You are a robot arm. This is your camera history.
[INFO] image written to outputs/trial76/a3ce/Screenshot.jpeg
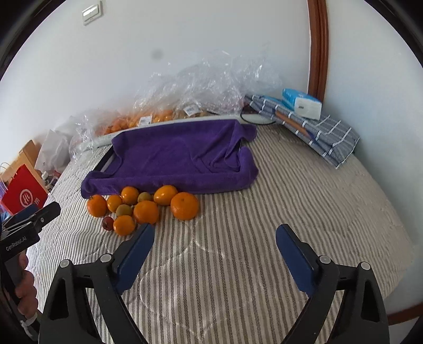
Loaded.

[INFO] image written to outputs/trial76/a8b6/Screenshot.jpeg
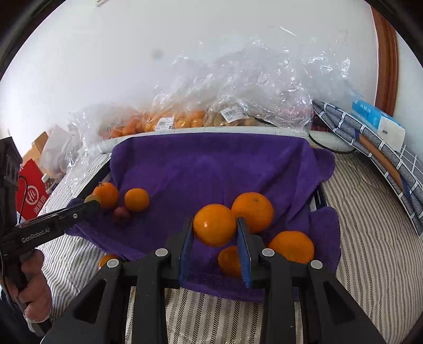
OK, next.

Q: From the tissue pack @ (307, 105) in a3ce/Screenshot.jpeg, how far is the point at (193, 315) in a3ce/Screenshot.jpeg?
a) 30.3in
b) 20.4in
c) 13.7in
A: b
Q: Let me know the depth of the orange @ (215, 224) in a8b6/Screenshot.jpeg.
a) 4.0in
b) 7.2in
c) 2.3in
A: a
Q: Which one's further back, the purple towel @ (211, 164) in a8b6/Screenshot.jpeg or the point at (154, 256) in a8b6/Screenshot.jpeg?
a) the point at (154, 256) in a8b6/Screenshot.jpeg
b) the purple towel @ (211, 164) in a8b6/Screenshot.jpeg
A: b
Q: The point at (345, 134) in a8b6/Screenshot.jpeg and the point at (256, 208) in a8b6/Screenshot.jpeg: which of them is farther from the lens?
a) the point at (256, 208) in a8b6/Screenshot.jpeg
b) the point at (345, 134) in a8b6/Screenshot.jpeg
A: b
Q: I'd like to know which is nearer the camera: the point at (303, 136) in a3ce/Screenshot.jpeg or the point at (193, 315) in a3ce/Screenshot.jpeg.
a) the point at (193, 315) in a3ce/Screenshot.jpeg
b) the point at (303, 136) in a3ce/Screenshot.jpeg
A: a
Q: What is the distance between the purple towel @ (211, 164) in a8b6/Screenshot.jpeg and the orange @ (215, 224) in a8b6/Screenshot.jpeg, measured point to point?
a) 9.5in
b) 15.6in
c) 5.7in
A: c
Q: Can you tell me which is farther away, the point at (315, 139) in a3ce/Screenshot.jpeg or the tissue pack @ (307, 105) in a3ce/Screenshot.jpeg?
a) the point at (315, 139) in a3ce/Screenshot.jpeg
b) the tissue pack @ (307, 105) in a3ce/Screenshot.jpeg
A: b
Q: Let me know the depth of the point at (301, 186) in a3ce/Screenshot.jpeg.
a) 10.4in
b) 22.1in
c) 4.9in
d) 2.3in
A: a
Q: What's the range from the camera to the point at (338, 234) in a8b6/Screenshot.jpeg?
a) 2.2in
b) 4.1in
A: b
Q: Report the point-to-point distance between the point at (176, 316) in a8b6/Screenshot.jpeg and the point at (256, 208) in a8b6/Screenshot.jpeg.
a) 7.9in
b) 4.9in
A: b
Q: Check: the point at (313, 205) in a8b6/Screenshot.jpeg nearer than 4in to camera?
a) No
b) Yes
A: a
